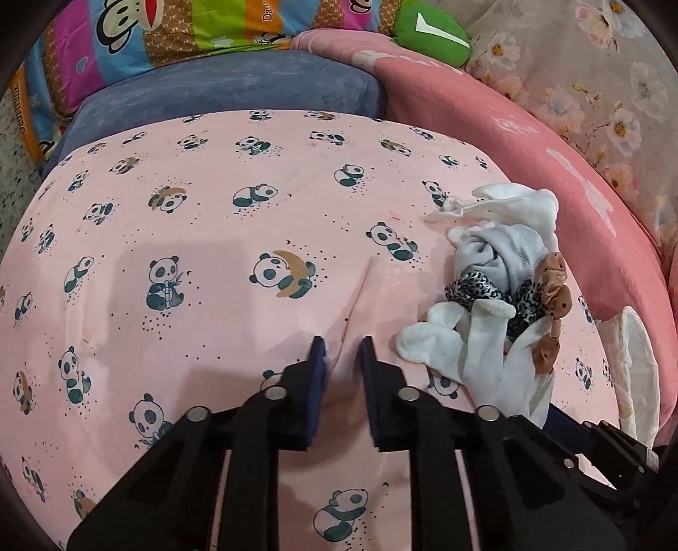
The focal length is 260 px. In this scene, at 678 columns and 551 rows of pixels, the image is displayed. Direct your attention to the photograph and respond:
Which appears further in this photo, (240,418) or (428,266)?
(428,266)

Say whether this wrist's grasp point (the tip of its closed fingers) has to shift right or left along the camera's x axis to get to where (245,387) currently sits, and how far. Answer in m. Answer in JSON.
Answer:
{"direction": "left", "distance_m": 0.046}

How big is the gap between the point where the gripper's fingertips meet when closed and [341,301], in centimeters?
2.4

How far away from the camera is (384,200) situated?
19.5 cm

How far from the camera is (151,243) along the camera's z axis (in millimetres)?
133

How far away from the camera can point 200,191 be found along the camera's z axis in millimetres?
164

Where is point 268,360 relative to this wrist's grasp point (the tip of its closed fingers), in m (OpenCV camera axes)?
(-0.036, 0.004, -0.015)

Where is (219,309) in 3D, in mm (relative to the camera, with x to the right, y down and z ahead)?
(-65, 16, 123)

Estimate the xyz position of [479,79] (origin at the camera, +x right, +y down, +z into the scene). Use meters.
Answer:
(0.579, -0.851, 0.764)

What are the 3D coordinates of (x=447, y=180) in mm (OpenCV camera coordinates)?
(104, -99, 239)

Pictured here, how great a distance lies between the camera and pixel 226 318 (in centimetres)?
12.1

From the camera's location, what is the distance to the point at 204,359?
108 mm

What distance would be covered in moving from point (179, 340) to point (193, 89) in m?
0.42

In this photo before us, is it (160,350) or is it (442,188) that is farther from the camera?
(442,188)

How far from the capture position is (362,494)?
0.293ft

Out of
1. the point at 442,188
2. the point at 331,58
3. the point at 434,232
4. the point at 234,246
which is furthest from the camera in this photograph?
the point at 331,58

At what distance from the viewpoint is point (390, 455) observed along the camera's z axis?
0.10 metres

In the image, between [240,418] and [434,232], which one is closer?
[240,418]

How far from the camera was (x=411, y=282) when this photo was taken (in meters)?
0.16

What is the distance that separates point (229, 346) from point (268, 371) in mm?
23

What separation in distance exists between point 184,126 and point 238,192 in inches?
6.09

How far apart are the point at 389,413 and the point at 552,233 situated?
0.535 ft

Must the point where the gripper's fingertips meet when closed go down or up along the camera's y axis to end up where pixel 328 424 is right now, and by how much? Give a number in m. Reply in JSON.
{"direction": "down", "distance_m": 0.032}

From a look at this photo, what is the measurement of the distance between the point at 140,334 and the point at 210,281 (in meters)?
0.05

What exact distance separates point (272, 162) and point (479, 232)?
0.17 meters

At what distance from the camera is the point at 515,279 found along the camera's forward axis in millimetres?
134

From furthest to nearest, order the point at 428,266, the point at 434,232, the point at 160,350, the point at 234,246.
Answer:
the point at 434,232 → the point at 428,266 → the point at 234,246 → the point at 160,350
